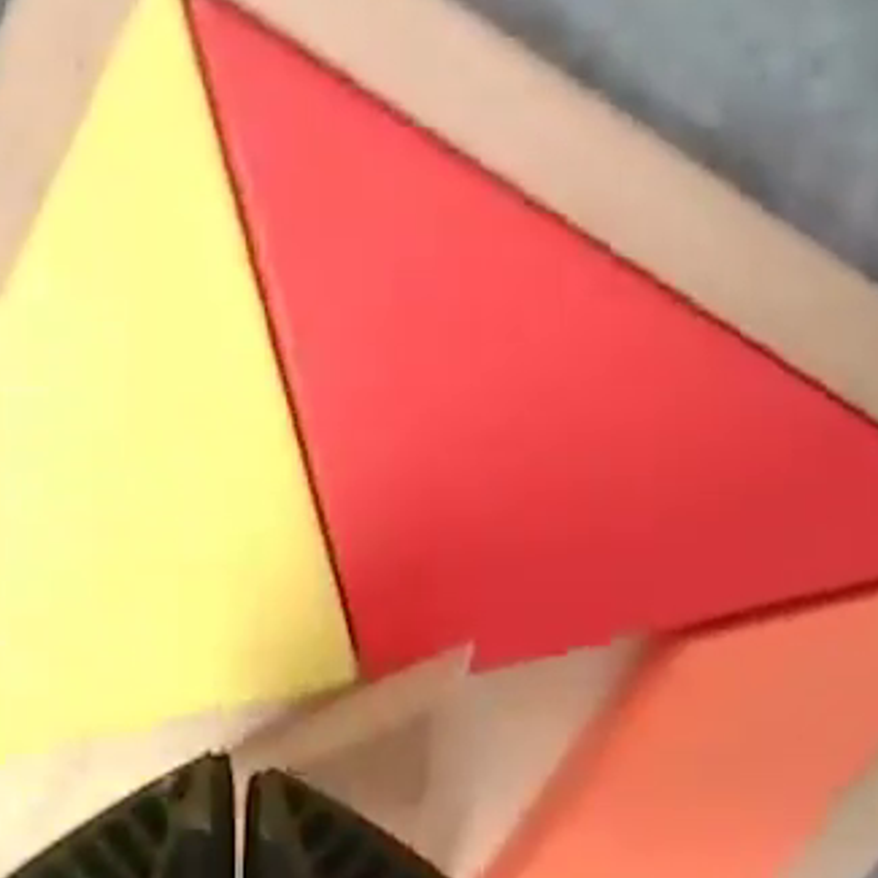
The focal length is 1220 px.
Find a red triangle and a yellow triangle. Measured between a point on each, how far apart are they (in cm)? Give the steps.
Red triangle: at (557, 460), depth ~ 12.0 cm
Yellow triangle: at (101, 560), depth ~ 12.6 cm
Offset in the image plane ~ 4.7 cm
Depth offset = 12.6 - 12.0 = 0.6 cm
Distance = sqrt(offset in the image plane**2 + depth offset**2) = sqrt(4.7**2 + 0.6**2) = 4.7 cm
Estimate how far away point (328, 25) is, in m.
0.108
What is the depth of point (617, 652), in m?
0.131
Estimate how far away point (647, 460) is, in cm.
12.0
